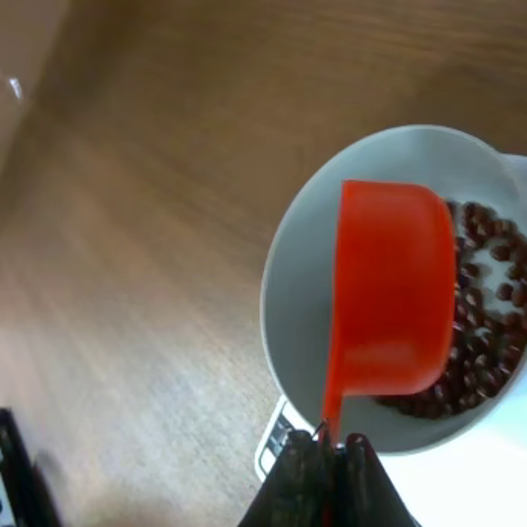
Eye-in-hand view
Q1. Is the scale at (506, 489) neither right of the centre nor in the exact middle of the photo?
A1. no

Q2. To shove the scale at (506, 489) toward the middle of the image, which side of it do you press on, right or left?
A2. right

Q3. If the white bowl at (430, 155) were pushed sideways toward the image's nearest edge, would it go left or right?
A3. right

